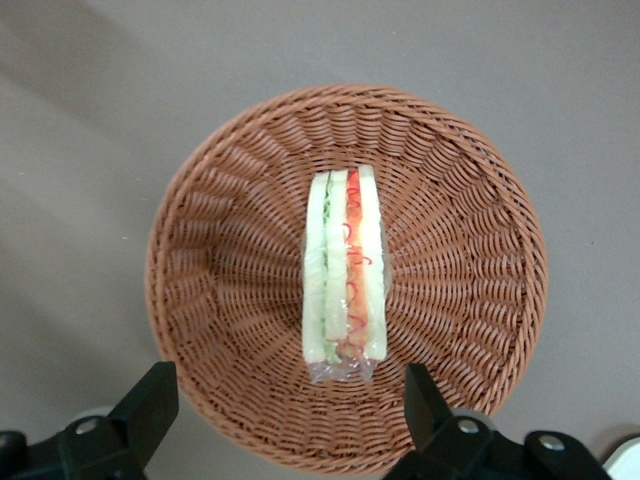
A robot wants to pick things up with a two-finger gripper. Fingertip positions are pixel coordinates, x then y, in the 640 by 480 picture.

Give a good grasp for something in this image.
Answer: [[282, 309], [406, 299]]

